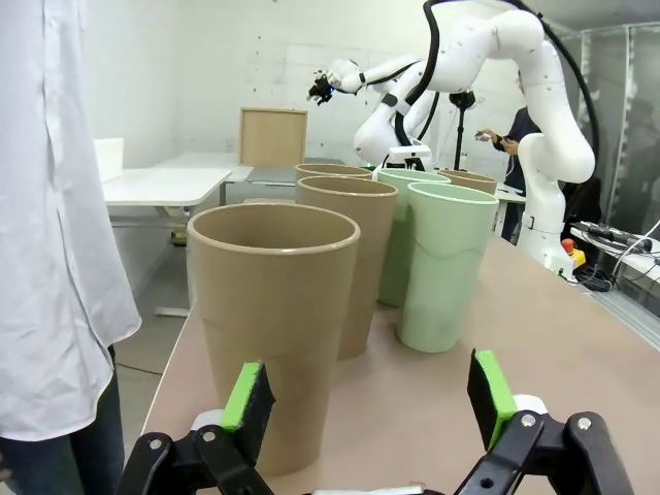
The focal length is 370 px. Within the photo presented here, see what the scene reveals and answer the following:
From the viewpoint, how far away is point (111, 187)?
1.07 m

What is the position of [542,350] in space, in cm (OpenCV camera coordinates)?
(24.1, 11.0, 36.8)

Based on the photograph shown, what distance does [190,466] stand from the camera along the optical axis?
8.6 cm

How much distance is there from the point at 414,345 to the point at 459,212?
0.14 meters

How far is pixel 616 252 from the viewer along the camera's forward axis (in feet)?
3.11

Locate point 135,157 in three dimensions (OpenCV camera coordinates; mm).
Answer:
(-1309, -648, 2228)

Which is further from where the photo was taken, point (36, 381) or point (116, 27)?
point (116, 27)

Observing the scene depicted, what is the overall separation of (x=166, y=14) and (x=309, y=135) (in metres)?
1.70

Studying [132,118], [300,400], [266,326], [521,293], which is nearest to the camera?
[266,326]

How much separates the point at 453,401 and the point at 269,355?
197 millimetres

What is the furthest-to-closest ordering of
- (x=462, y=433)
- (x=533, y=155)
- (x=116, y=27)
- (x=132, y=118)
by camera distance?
(x=132, y=118) > (x=116, y=27) > (x=533, y=155) > (x=462, y=433)

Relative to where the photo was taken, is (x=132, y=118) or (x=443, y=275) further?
(x=132, y=118)

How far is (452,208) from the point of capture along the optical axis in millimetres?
295

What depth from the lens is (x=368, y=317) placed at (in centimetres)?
34.1

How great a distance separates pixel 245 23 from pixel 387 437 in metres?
3.64

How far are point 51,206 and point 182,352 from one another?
0.700 feet

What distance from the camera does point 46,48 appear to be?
0.27 meters

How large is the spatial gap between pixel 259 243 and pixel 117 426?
539mm

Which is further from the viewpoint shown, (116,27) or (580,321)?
(116,27)

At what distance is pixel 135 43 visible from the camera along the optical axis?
6.297ft

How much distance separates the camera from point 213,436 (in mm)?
90

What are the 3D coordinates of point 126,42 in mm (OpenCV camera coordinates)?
(-1252, -1294, 1796)

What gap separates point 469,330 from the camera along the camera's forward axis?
404 mm
